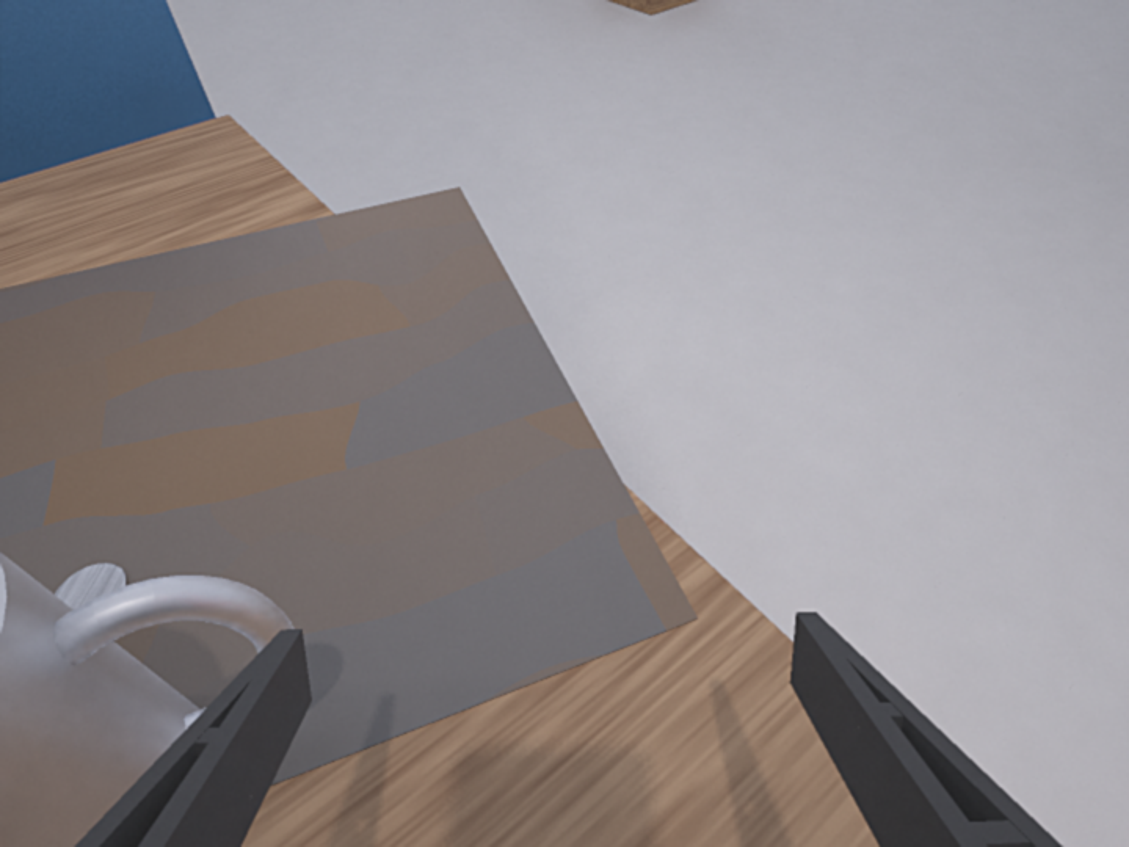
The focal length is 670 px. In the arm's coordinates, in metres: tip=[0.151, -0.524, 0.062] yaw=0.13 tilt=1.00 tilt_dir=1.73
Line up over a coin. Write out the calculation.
Coin: at (91, 584)
Where the gripper would land if lowered vertically: (568, 776)
Offset right in the image ≈ -0.171 m
Offset up in the image ≈ 0.072 m
Image right, in the arm's axes = (cos(yaw), sin(yaw)) = (cos(0.13), sin(0.13)) = (0.992, 0.130)
Image up, in the arm's axes = (-sin(yaw), cos(yaw)) = (-0.130, 0.992)
Move = offset right * image right + offset up * image up = -0.171 * (0.992, 0.130) + 0.072 * (-0.130, 0.992) = (-0.179, 0.049) m
New position = tip + move = (0.151, -0.524) + (-0.179, 0.049) = (-0.028, -0.475) m
Length of the move = sqrt((-0.179)^2 + 0.049^2) = 0.186 m
Lined up before moving (within 0.02 m)? 0.186 >= 0.02, so no
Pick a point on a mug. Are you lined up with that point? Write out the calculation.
Mug: at (94, 701)
Where the gripper would land if lowered vertically: (568, 776)
Offset right in the image ≈ -0.100 m
Offset up in the image ≈ 0.001 m
Image right, in the arm's axes = (cos(yaw), sin(yaw)) = (cos(0.13), sin(0.13)) = (0.992, 0.130)
Image up, in the arm's axes = (-sin(yaw), cos(yaw)) = (-0.130, 0.992)
Move = offset right * image right + offset up * image up = -0.100 * (0.992, 0.130) + 0.001 * (-0.130, 0.992) = (-0.099, -0.012) m
New position = tip + move = (0.151, -0.524) + (-0.099, -0.012) = (0.052, -0.536) m
Length of the move = sqrt((-0.099)^2 + (-0.012)^2) = 0.100 m
Lined up (within 0.02 m)? 0.100 >= 0.02, so no
